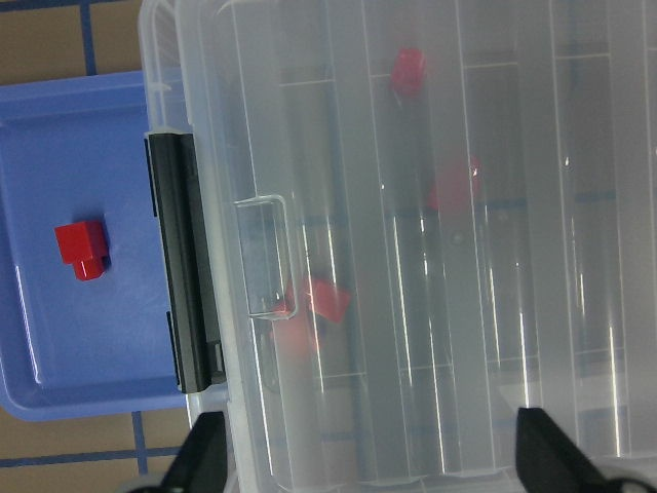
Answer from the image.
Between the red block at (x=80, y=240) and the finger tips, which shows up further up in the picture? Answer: the red block at (x=80, y=240)
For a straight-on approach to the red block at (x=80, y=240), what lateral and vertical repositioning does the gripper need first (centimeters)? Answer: 26.4 left, then 3.1 up
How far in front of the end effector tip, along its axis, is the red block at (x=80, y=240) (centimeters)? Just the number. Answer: 32.0
